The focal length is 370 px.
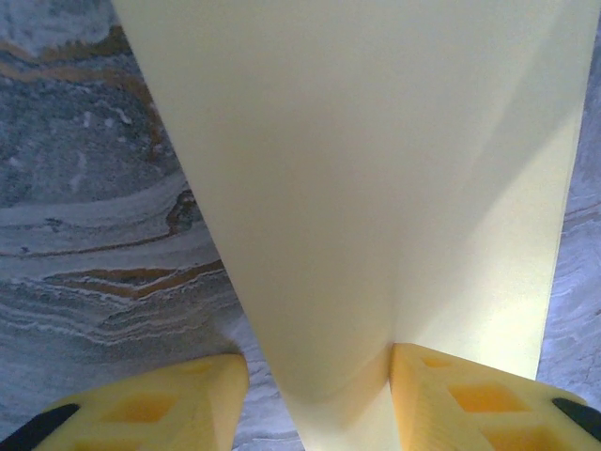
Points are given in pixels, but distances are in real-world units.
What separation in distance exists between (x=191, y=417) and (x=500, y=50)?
92 mm

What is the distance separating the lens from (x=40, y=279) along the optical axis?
0.07 m

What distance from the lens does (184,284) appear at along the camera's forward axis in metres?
0.07

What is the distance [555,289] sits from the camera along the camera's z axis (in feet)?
0.40

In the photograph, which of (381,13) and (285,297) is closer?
(381,13)

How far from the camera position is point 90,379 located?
0.08 m

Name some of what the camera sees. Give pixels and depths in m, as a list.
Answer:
- paper (357, 169): 0.076 m

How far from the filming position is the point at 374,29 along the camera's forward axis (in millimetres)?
65

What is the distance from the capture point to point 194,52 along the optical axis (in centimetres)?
5.7

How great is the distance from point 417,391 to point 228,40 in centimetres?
7.2

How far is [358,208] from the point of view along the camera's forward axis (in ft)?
0.26

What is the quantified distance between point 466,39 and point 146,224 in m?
0.07

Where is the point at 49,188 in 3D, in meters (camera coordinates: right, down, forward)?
(-0.041, -0.006, 0.059)

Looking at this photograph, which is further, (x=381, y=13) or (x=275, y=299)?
(x=275, y=299)

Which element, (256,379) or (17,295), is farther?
(256,379)

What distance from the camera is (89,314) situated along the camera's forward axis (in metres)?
0.07

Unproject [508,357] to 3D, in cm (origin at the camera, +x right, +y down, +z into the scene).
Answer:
(7.2, 4.7, 12.9)
